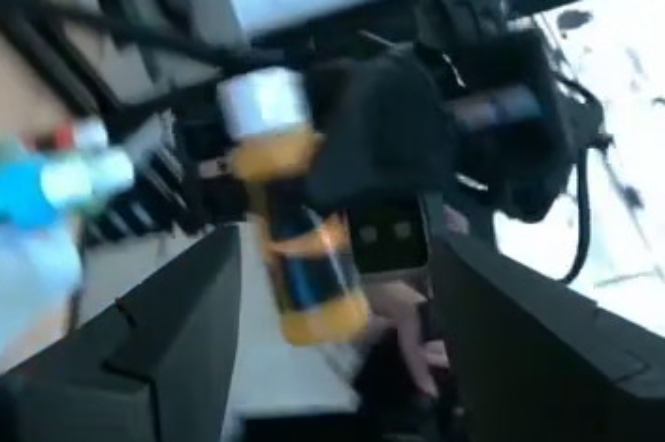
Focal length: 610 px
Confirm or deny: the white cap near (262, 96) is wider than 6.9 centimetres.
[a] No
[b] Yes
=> [a] No
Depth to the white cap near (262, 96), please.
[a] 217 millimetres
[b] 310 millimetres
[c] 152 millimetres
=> [a] 217 millimetres
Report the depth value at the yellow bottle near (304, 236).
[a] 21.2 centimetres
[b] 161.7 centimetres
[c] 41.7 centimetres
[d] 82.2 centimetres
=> [a] 21.2 centimetres
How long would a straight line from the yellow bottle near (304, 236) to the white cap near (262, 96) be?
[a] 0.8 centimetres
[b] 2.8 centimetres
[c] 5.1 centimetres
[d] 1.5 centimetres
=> [c] 5.1 centimetres
